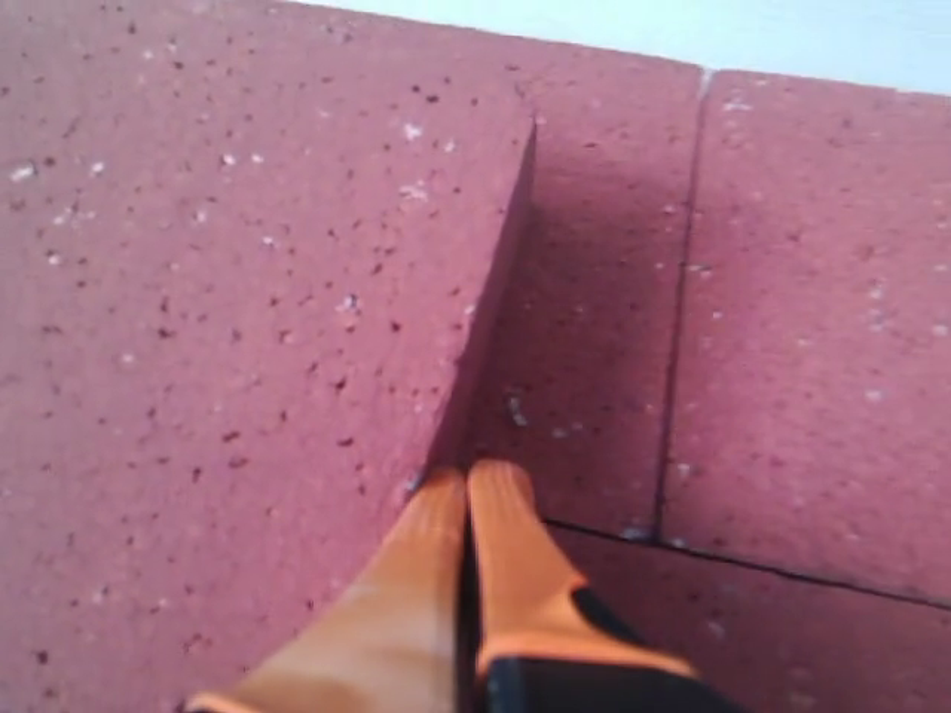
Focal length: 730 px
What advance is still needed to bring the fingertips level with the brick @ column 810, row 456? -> Around 3.1 cm.
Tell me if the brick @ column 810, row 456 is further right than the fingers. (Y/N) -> Y.
